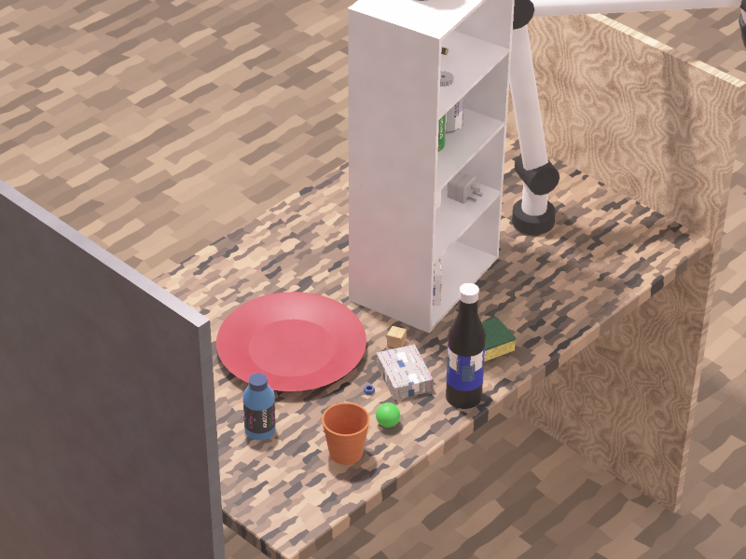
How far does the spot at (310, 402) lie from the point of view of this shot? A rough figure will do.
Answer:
3.2 meters.
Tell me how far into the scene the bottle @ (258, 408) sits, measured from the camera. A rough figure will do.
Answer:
3.0 meters.
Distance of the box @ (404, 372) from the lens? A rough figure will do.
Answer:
3.2 meters.
